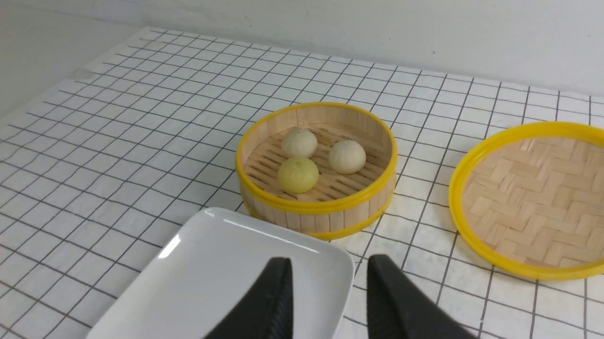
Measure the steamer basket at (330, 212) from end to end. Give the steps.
Actual size ~ 22.8 cm
Endpoints: (240, 142), (393, 190)
Size in pixels = sqrt((393 - 240)**2 + (190 - 142)**2) = 160 px
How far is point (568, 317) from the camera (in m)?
0.450
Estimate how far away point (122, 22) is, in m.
1.169
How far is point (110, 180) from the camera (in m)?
0.679
